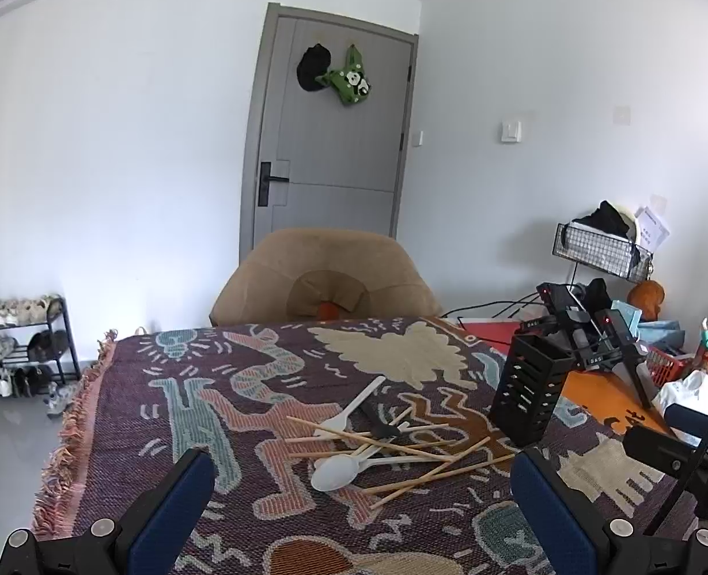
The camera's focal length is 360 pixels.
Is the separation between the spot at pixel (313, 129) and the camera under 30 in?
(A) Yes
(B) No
(B)
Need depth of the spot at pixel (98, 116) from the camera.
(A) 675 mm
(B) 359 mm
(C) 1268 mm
(C)
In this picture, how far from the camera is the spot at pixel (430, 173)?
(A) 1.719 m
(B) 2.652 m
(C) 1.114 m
(A)
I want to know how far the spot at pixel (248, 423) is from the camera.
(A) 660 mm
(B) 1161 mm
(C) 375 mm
(C)
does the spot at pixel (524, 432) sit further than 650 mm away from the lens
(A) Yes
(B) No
(B)
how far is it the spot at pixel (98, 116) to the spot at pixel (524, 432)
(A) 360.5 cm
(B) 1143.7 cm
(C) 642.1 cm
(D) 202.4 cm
(D)
